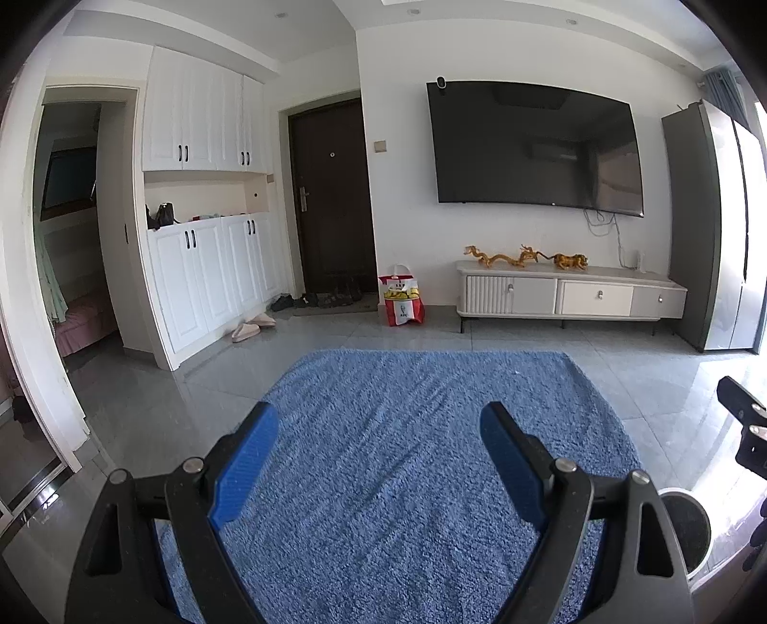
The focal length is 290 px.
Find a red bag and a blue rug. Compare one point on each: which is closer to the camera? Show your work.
Red bag: at (403, 302), depth ≈ 193.2 cm
Blue rug: at (379, 512), depth ≈ 27.1 cm
Compare the depths: 27.1 < 193.2
Closer: blue rug
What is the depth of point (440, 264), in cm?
196.4
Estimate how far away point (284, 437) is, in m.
0.394
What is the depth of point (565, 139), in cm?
135.3
